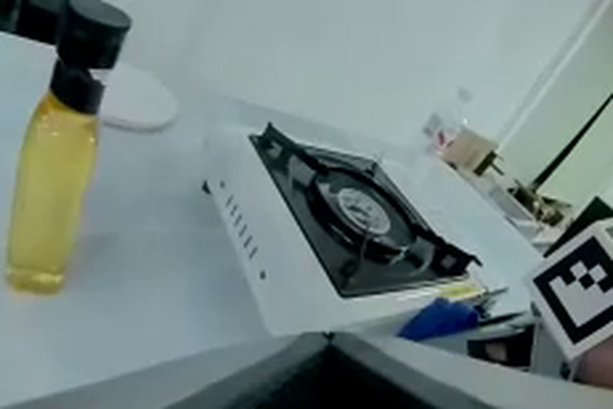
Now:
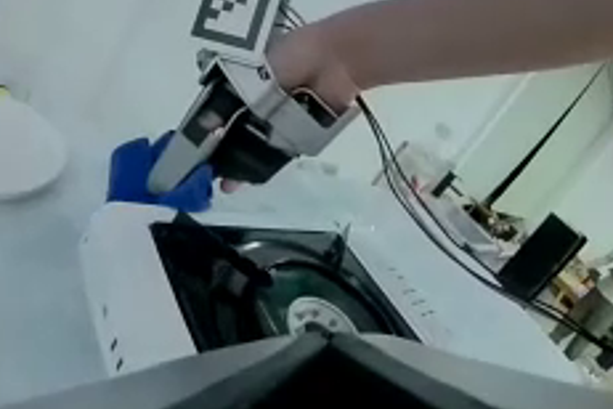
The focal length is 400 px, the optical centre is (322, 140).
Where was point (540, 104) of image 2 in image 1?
[583, 87]
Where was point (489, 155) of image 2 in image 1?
[533, 136]
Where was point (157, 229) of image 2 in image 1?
[254, 139]
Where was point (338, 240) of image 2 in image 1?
[374, 165]
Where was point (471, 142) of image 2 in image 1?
[513, 122]
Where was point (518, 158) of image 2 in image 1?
[564, 140]
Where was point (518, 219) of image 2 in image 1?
[565, 204]
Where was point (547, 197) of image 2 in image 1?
[596, 182]
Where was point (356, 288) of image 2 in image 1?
[388, 194]
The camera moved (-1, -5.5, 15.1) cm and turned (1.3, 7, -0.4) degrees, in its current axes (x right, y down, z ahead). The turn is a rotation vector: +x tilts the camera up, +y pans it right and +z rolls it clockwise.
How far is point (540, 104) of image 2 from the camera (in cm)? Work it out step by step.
In image 1: (583, 87)
Lens distortion: too large to triangulate
Estimated depth ~ 299.3 cm
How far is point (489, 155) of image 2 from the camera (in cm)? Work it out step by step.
In image 1: (533, 136)
Lens distortion: too large to triangulate
Estimated depth ~ 302.1 cm
